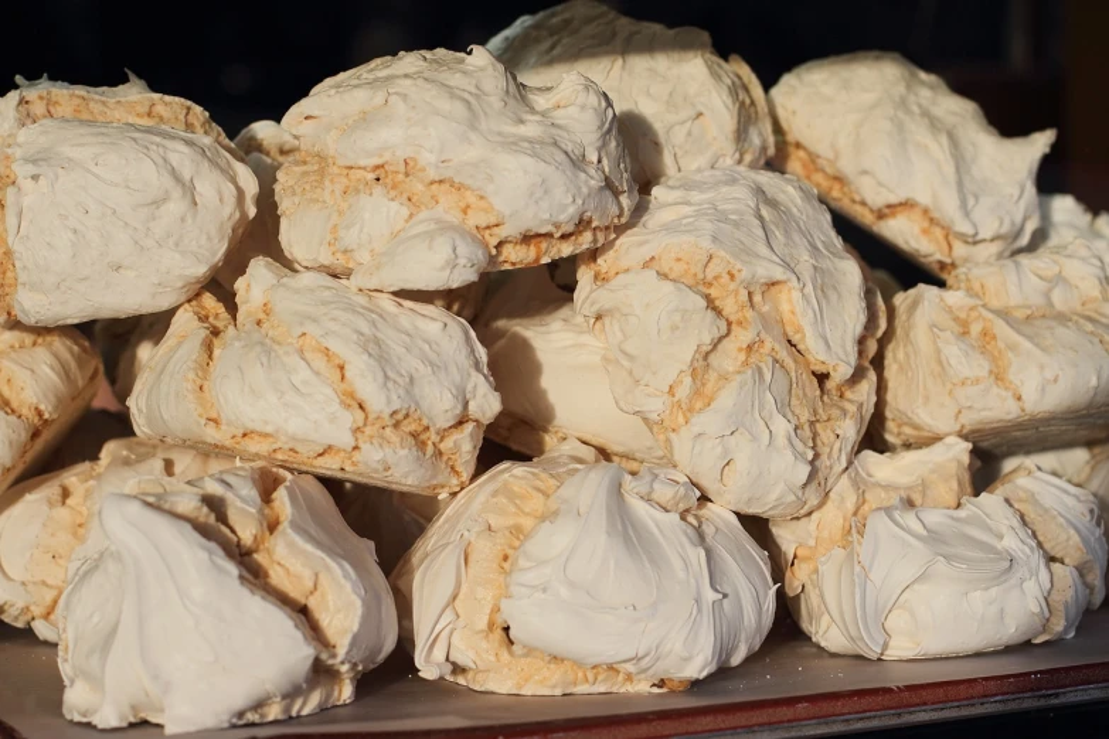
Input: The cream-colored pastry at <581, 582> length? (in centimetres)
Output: 10.5
